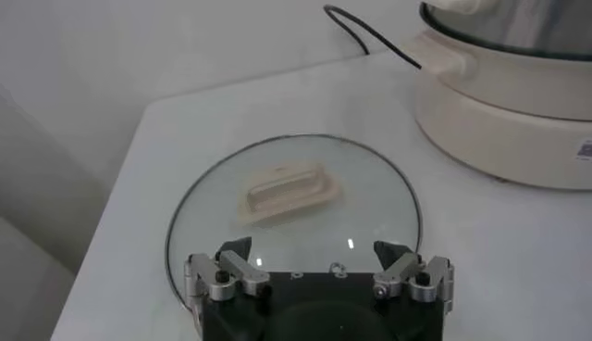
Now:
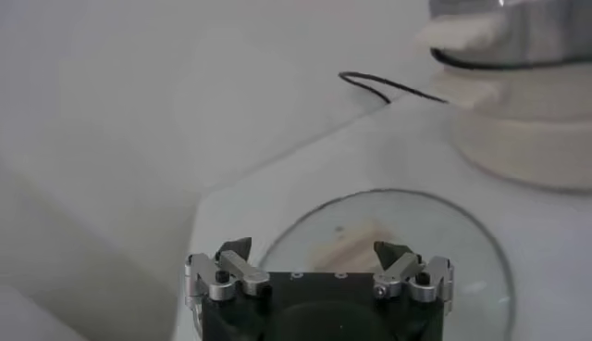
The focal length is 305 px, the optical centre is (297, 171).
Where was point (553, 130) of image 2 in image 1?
[500, 118]
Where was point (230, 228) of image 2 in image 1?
[173, 140]
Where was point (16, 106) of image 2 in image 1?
out of view
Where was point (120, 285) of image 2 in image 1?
[44, 174]
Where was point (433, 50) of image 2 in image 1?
[422, 5]
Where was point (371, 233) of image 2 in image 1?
[311, 173]
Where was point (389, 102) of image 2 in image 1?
[368, 53]
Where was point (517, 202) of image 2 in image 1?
[448, 177]
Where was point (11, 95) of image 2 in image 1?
out of view
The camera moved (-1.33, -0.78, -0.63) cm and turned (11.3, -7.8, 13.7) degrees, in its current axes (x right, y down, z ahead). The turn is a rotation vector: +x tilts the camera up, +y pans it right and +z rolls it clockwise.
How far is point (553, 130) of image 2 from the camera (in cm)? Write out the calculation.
Same point in image 1: (500, 118)
Lens distortion: small
Without the rotation = (500, 118) rotated by (-11.3, 7.8, -13.7) degrees = (545, 121)
Shift in y = 121 - 130 = -9 px, too small to triangulate
Depth ~ 28.6 cm
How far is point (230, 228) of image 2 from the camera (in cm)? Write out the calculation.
Same point in image 1: (173, 140)
Lens distortion: small
Without the rotation = (173, 140) rotated by (-11.3, 7.8, -13.7) degrees = (221, 224)
Shift in x = 221 - 230 = -9 px, too small to triangulate
Depth ~ 51.9 cm
